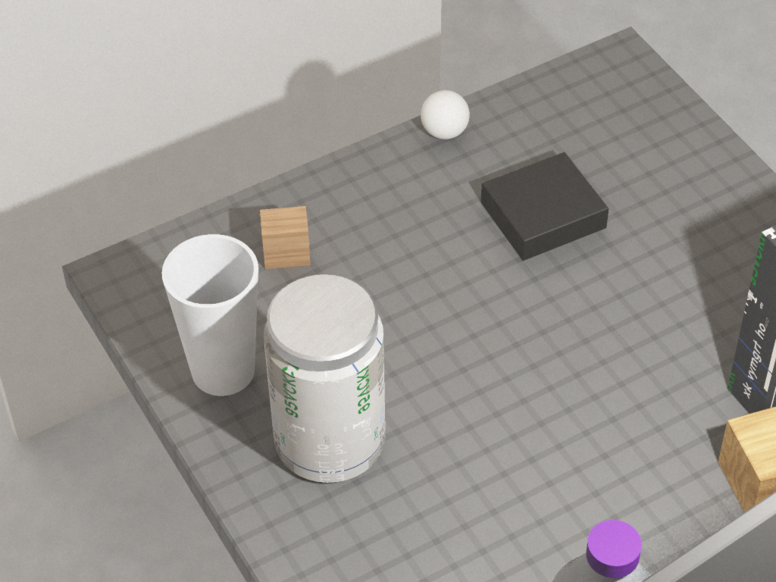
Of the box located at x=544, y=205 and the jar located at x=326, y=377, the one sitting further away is the box.
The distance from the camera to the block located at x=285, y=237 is 141 cm.
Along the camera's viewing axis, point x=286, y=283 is 143 cm out.
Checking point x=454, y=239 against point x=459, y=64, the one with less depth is point x=454, y=239.
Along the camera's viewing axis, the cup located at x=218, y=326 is 128 cm out.
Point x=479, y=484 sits 130 cm from the camera.
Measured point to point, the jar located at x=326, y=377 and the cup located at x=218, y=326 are 11 cm apart.
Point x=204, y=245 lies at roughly 131 cm from the camera.
